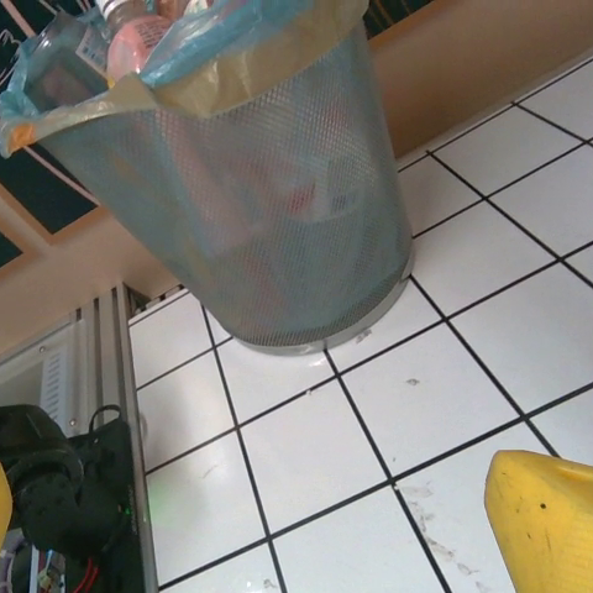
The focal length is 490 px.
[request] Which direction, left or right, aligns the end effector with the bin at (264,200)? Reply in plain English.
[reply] Right.
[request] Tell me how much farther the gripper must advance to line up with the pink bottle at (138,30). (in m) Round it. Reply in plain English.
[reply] Approx. 0.30 m.
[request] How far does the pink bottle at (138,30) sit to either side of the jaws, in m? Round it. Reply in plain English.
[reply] Roughly 0.07 m to the left for the pink bottle at (138,30).
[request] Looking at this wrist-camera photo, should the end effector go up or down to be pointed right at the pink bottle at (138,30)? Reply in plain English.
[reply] That's a move up.
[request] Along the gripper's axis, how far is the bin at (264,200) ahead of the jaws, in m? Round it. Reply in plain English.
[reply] Something like 0.24 m.
